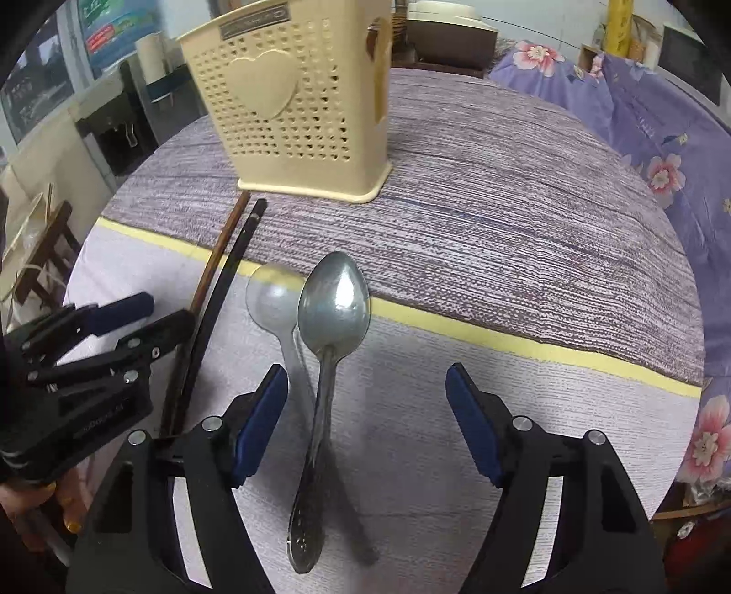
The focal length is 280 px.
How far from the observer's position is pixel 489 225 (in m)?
0.181

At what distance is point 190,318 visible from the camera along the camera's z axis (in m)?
0.140

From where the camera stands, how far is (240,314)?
155mm

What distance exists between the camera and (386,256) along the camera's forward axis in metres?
0.171

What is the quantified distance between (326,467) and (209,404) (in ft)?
0.232

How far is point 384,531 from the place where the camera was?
0.294 ft

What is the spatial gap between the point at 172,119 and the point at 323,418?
1034 millimetres

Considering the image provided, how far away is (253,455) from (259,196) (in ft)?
0.669

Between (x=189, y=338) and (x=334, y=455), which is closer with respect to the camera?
(x=334, y=455)

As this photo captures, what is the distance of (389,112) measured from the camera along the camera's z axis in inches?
11.70

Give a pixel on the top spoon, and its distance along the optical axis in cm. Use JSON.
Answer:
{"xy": [333, 311], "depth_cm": 13.3}

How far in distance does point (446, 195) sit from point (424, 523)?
0.690ft

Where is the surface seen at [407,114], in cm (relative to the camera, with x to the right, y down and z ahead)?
(5.0, -22.1, 29.1)

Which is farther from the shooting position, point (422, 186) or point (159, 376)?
point (422, 186)

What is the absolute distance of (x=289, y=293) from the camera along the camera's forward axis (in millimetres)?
158

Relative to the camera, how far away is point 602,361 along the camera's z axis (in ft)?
0.386

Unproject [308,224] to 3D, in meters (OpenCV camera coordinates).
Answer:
(-0.041, -0.050, 0.191)

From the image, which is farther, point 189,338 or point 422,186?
point 422,186
